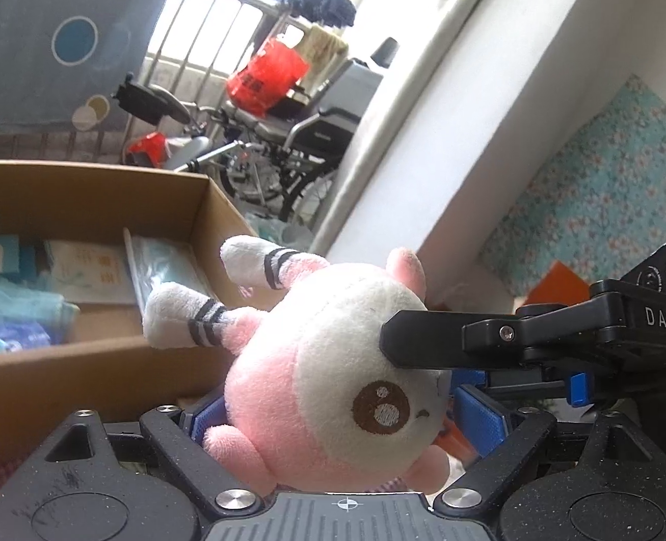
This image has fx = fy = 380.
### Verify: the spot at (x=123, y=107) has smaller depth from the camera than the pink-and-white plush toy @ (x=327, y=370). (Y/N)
N

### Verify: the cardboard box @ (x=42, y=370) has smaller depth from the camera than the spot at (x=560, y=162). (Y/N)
Y

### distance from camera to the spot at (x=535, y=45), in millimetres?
765

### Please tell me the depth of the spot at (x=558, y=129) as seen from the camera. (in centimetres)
108.6

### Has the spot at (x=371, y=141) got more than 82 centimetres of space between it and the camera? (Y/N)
Y

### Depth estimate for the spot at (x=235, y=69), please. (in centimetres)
168.4

